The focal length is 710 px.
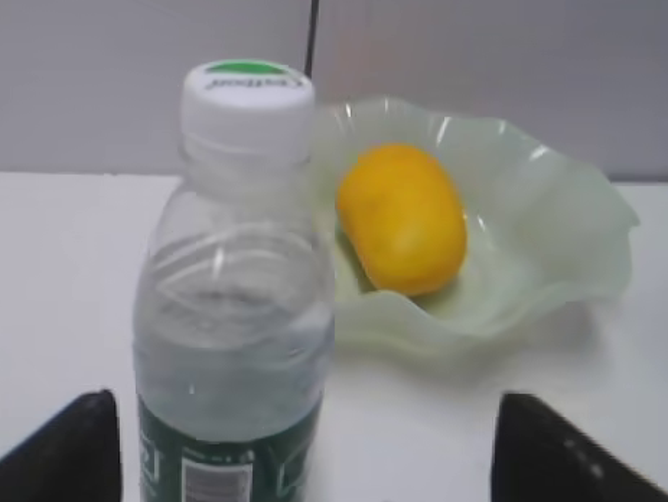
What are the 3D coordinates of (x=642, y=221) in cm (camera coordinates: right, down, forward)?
(19.6, -1.9, 46.9)

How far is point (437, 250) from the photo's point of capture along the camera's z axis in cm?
34.4

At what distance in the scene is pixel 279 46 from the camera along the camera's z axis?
1.367 feet

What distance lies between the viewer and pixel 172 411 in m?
0.193

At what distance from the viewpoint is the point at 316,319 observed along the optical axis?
197 mm

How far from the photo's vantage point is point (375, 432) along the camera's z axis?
0.300 metres

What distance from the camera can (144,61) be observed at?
1.342 feet

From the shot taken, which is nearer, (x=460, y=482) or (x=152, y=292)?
(x=152, y=292)

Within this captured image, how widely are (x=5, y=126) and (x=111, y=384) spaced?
20.6 centimetres

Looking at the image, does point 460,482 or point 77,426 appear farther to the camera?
point 460,482

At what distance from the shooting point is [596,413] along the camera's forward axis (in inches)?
12.81

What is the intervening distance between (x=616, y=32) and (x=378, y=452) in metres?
0.305

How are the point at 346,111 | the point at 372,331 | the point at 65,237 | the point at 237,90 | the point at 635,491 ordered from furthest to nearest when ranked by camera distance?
the point at 346,111 > the point at 65,237 > the point at 372,331 > the point at 237,90 > the point at 635,491

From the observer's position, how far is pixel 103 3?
1.264 ft

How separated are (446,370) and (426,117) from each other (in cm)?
16.7

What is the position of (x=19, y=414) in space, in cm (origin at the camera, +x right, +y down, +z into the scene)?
(-12.9, 6.7, 28.5)

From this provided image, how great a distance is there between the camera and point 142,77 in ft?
1.361

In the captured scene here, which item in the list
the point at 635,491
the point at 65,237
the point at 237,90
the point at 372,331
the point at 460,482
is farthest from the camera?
the point at 65,237

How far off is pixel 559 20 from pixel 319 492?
313 mm

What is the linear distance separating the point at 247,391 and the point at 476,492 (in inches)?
5.21

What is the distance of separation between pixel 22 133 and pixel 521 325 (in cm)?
31.0

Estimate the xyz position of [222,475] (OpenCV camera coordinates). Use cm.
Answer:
(-3.3, 6.6, 20.6)

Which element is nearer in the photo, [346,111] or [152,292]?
[152,292]
